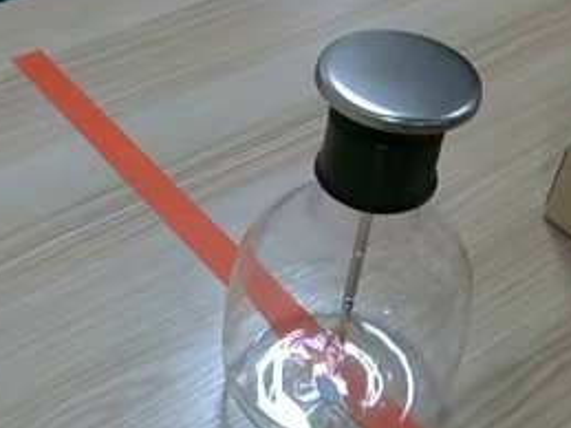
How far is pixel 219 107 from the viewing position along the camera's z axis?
50.5 centimetres

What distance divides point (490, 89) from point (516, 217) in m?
0.11

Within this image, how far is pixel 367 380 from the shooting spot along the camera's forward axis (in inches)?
12.23

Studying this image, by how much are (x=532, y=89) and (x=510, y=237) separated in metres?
0.13

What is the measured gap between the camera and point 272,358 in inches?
12.34

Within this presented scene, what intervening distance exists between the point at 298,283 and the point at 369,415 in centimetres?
6.5

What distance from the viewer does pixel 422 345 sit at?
30.7 cm

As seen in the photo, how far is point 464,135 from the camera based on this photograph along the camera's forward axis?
496 millimetres

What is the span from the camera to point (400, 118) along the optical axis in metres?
0.25

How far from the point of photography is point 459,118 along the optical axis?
0.25 m

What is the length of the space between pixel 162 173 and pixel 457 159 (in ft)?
0.52

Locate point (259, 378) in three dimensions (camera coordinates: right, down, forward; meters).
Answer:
(-0.010, 0.062, 0.324)

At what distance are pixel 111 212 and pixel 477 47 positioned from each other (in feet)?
0.86

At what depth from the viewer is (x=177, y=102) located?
507 millimetres

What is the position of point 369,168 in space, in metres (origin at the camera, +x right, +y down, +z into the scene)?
(0.025, -0.013, 0.268)

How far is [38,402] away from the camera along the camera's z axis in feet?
1.15

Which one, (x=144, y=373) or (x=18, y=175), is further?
(x=18, y=175)

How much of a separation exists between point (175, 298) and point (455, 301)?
0.14 metres

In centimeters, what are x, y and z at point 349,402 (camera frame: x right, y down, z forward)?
(2.4, 7.0, 31.7)
